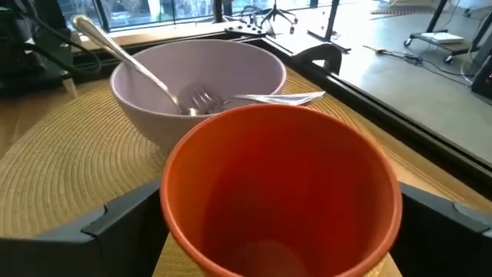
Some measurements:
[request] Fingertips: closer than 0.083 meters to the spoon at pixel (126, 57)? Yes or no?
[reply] no
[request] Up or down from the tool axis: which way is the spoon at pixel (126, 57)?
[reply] up
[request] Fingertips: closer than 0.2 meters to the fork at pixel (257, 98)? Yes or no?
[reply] yes
